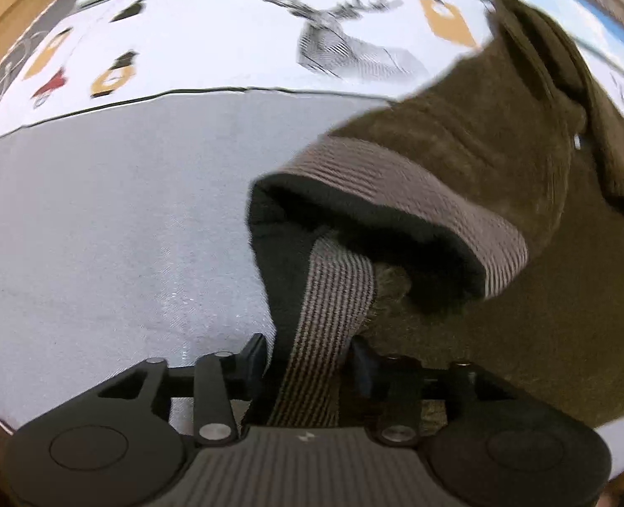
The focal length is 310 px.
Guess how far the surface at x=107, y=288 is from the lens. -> 0.206 metres
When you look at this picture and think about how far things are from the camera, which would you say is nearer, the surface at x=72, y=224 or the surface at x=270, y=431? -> the surface at x=270, y=431
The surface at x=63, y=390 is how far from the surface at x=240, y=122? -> 0.280 metres
